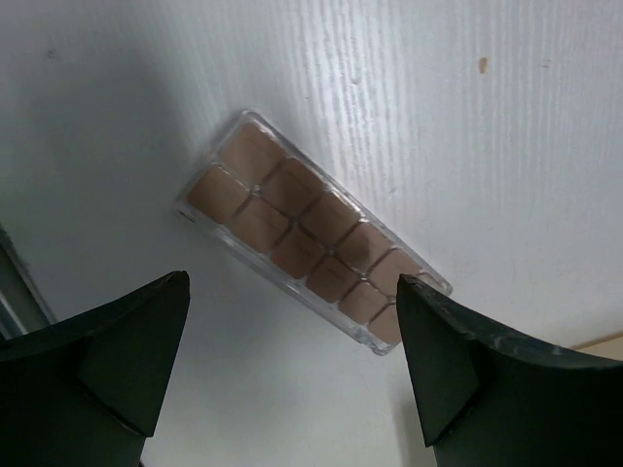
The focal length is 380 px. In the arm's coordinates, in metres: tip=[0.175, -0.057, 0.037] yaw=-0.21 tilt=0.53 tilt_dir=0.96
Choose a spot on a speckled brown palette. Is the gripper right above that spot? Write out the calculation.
Speckled brown palette: pixel (316, 242)
Going straight down, the gripper lands at: (283, 262)
Gap right in the picture ≈ 0.015 m
Gap up in the picture ≈ 0.008 m
Picture right, in the arm's axes = (cos(yaw), sin(yaw)) = (cos(-0.21), sin(-0.21)) = (0.978, -0.208)
Picture up, in the arm's axes = (-sin(yaw), cos(yaw)) = (0.208, 0.978)
Move = gap right * picture right + gap up * picture up = 0.015 * (0.978, -0.208) + 0.008 * (0.208, 0.978) = (0.016, 0.005) m
Goal = tip + move = (0.175, -0.057) + (0.016, 0.005) = (0.191, -0.052) m
Length of the move = sqrt(0.016^2 + 0.005^2) = 0.017 m
Lined up (within 0.02 m)? 0.017 < 0.02, so yes
